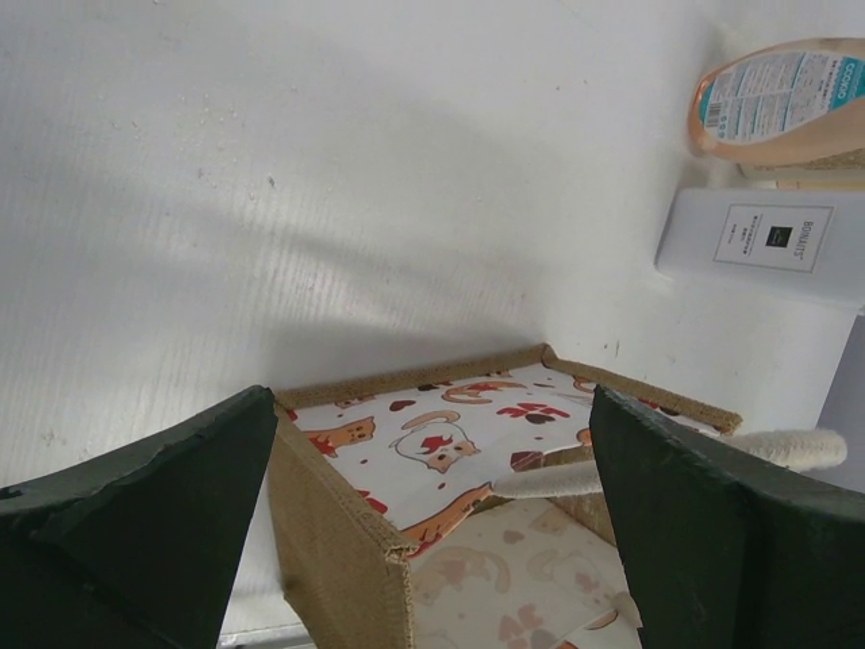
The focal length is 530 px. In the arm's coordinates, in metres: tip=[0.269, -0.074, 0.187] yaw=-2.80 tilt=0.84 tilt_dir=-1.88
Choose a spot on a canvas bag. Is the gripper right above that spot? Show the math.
Canvas bag: at (343, 557)
Going straight down, the gripper lands at: (263, 301)
Error right in the image: about 0.000 m
Error up in the image: about -0.101 m
Image right, in the arm's axes = (cos(yaw), sin(yaw)) = (cos(-2.80), sin(-2.80)) = (-0.942, -0.335)
Image up, in the arm's axes = (-sin(yaw), cos(yaw)) = (0.335, -0.942)
Move = error right * image right + error up * image up = 0.000 * (-0.942, -0.335) + (-0.101) * (0.335, -0.942) = (-0.034, 0.095) m
Target = tip + move = (0.269, -0.074) + (-0.034, 0.095) = (0.235, 0.021) m
Length of the move = sqrt((-0.034)^2 + 0.095^2) = 0.101 m
Lined up (within 0.02 m)? 0.101 >= 0.02, so no
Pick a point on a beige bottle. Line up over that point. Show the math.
Beige bottle: at (779, 111)
Going straight down, the gripper lands at: (263, 301)
Error right in the image: about 0.356 m
Error up in the image: about 0.117 m
Image right, in the arm's axes = (cos(yaw), sin(yaw)) = (cos(-2.80), sin(-2.80)) = (-0.942, -0.335)
Image up, in the arm's axes = (-sin(yaw), cos(yaw)) = (0.335, -0.942)
Move = error right * image right + error up * image up = 0.356 * (-0.942, -0.335) + 0.117 * (0.335, -0.942) = (-0.296, -0.229) m
Target = tip + move = (0.269, -0.074) + (-0.296, -0.229) = (-0.027, -0.303) m
Length of the move = sqrt((-0.296)^2 + (-0.229)^2) = 0.374 m
Lined up to begin with (within 0.02 m)? 0.374 >= 0.02, so no
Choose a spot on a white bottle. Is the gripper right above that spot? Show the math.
White bottle: at (794, 244)
Going straight down, the gripper lands at: (263, 301)
Error right in the image: about 0.340 m
Error up in the image: about 0.024 m
Image right, in the arm's axes = (cos(yaw), sin(yaw)) = (cos(-2.80), sin(-2.80)) = (-0.942, -0.335)
Image up, in the arm's axes = (-sin(yaw), cos(yaw)) = (0.335, -0.942)
Move = error right * image right + error up * image up = 0.340 * (-0.942, -0.335) + 0.024 * (0.335, -0.942) = (-0.312, -0.137) m
Target = tip + move = (0.269, -0.074) + (-0.312, -0.137) = (-0.043, -0.211) m
Length of the move = sqrt((-0.312)^2 + (-0.137)^2) = 0.341 m
Lined up (within 0.02 m)? 0.341 >= 0.02, so no
